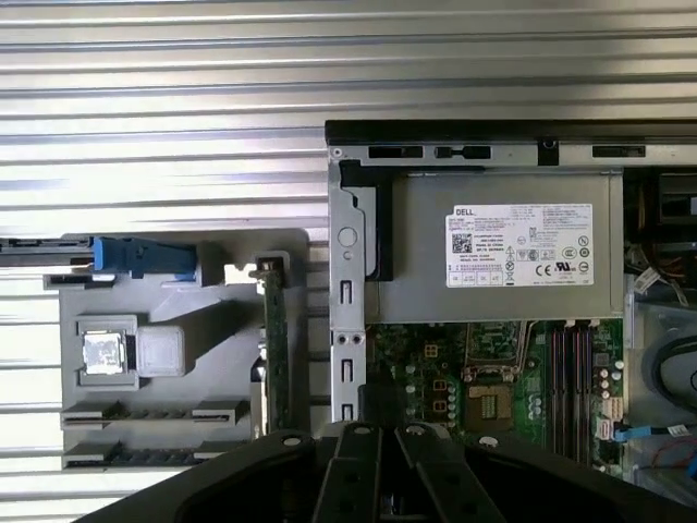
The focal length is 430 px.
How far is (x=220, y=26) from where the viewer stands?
37.5 cm

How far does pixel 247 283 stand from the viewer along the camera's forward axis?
0.37m

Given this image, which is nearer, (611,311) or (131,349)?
(611,311)

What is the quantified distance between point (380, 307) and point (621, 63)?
33.2 cm

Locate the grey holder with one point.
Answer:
[206, 364]

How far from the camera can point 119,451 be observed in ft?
1.21

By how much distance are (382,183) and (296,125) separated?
19.4 cm

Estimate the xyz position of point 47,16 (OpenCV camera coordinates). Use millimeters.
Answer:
(-266, -219, 375)

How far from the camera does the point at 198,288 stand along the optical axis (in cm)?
37.1

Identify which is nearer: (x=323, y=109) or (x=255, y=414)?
(x=255, y=414)

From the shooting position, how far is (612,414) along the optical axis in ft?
1.18

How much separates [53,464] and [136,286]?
18.0cm

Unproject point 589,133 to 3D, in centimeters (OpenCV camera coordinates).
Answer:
(11.9, -6.6, 21.2)

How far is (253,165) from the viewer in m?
0.38

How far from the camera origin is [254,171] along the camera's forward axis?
37.7 centimetres

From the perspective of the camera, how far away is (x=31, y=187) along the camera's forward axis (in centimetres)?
37.8

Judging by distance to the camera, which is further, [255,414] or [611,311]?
[255,414]

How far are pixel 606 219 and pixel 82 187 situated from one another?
0.41 m
